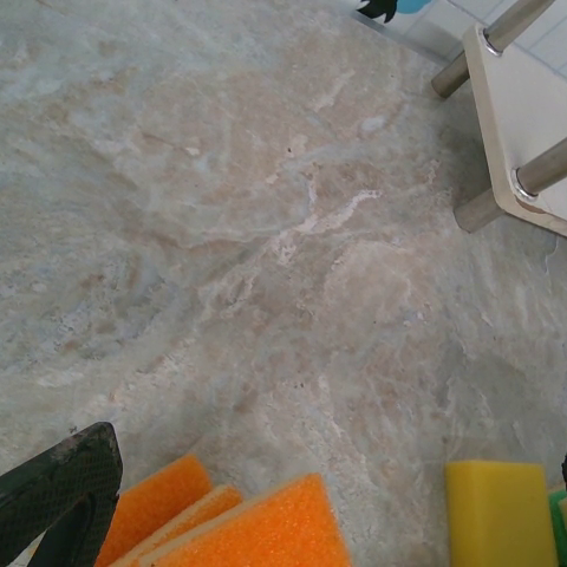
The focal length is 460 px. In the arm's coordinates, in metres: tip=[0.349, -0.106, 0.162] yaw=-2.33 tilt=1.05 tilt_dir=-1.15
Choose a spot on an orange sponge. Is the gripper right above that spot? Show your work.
Orange sponge: pixel (242, 530)
Where the gripper would land: (168, 477)
Error right in the picture ≈ 0.019 m
Error up in the picture ≈ -0.020 m
Picture right, in the arm's axes = (cos(yaw), sin(yaw)) = (cos(-2.33), sin(-2.33)) = (-0.688, -0.725)
Picture up, in the arm's axes = (-sin(yaw), cos(yaw)) = (0.725, -0.688)
Move = error right * picture right + error up * picture up = 0.019 * (-0.688, -0.725) + (-0.020) * (0.725, -0.688) = (-0.028, 0.000) m
New position = tip + move = (0.349, -0.106) + (-0.028, 0.000) = (0.321, -0.106) m
Length of the move = sqrt((-0.028)^2 + 0.000^2) = 0.028 m
Lined up (within 0.02 m)? 0.028 >= 0.02, so no
